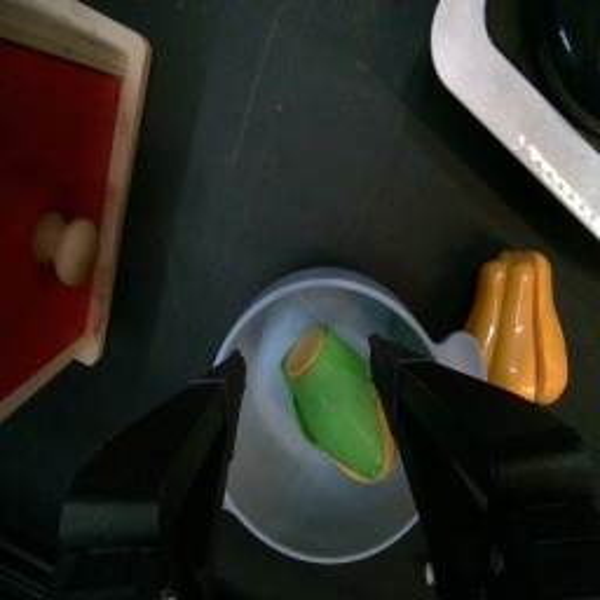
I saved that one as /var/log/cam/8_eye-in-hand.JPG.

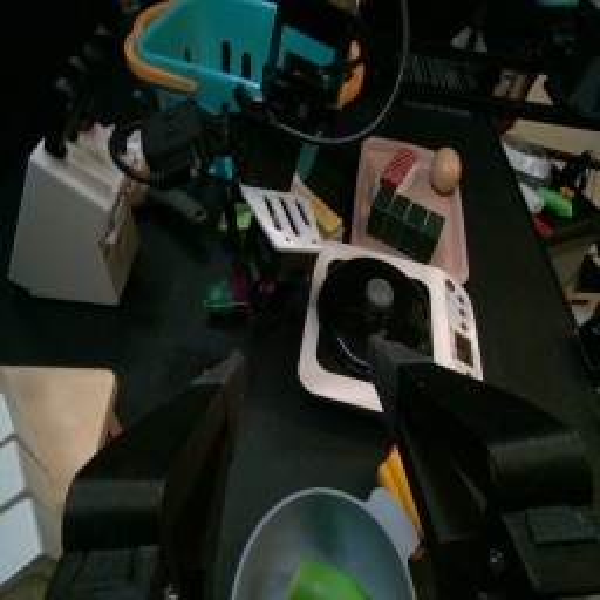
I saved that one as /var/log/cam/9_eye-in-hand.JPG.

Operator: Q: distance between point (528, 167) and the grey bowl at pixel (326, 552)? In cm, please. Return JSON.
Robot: {"answer_cm": 59.2}
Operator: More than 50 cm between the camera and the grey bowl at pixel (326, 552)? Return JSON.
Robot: {"answer": false}
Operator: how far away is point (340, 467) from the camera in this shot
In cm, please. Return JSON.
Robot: {"answer_cm": 32.2}
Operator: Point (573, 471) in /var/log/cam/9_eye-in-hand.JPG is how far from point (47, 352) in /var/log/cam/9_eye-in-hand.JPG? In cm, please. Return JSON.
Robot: {"answer_cm": 39.1}
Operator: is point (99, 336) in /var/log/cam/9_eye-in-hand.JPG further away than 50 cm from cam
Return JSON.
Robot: {"answer": false}
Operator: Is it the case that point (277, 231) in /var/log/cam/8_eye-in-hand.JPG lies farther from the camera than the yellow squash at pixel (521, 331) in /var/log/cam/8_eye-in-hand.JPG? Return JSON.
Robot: {"answer": true}
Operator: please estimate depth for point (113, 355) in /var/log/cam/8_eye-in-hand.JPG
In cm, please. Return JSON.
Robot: {"answer_cm": 26.3}
